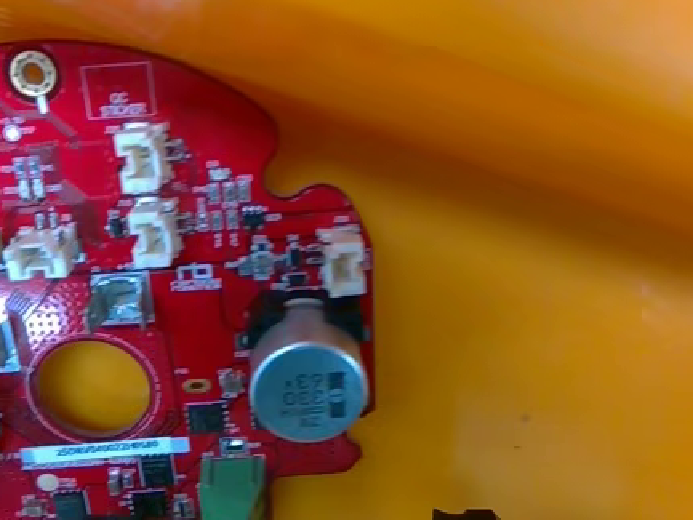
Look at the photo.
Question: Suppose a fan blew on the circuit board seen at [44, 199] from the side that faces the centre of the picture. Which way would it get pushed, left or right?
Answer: Left

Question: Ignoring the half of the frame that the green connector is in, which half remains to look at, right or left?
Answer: Right

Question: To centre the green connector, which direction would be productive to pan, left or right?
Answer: Left

